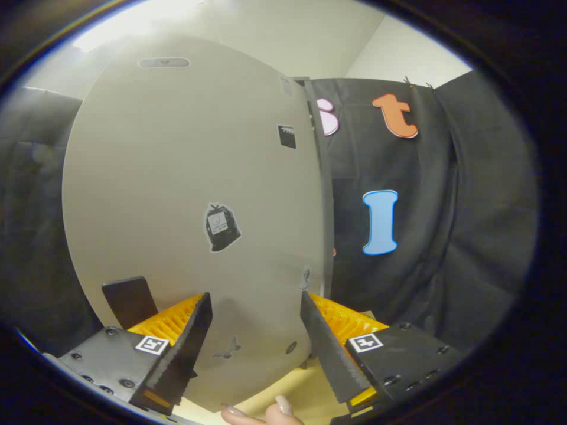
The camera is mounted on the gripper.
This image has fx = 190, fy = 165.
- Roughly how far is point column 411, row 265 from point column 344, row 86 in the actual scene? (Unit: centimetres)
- About 102.4 cm
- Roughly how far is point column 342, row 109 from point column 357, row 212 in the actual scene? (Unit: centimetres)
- About 54.7 cm
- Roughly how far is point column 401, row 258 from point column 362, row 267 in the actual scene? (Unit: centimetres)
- About 19.3 cm
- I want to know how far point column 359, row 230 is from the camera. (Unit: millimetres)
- About 775 mm
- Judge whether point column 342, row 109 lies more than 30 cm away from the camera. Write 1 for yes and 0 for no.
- 1
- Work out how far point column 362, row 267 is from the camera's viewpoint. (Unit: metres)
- About 0.784 m
